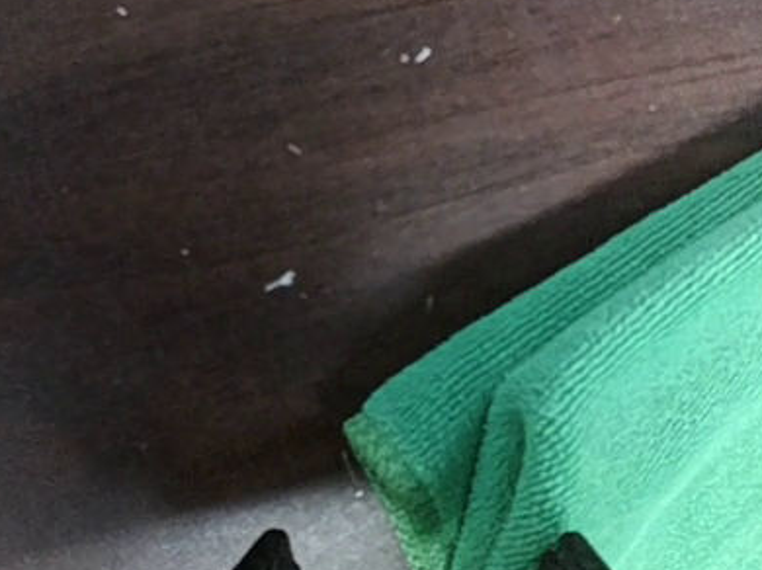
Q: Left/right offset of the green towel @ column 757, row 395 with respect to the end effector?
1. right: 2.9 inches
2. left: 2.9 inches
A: 1
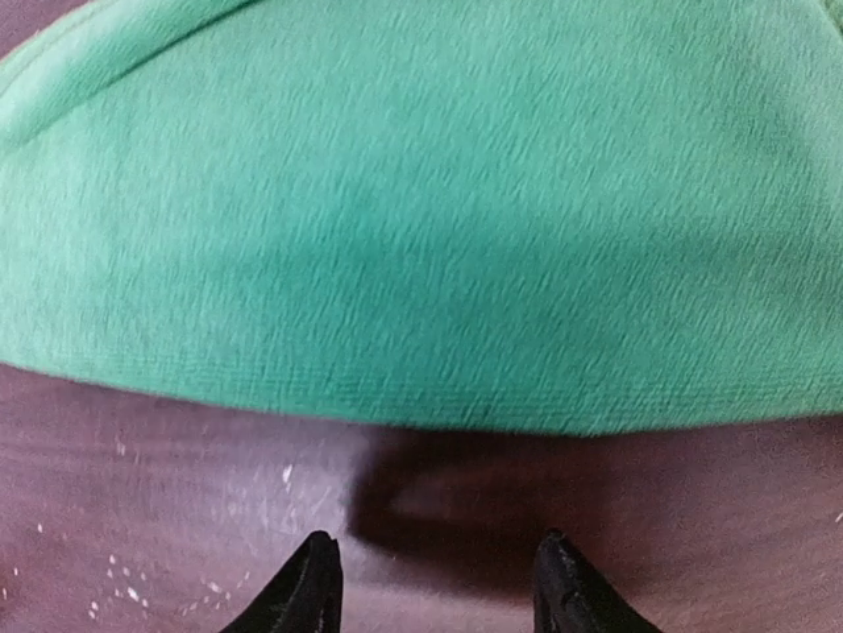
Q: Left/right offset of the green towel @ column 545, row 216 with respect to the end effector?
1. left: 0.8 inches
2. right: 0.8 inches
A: 2
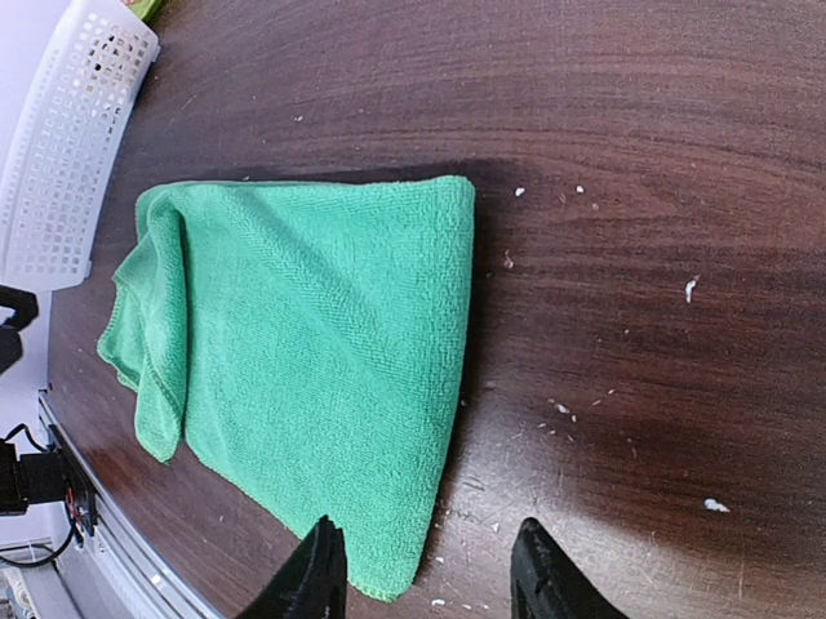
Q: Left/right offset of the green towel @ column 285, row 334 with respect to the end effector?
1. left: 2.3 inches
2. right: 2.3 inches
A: 1
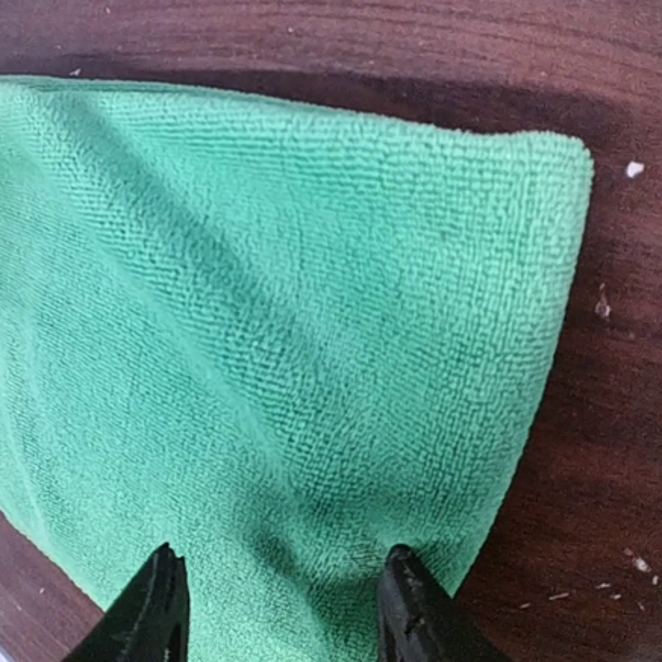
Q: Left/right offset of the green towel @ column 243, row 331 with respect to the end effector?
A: left: 0.3 inches
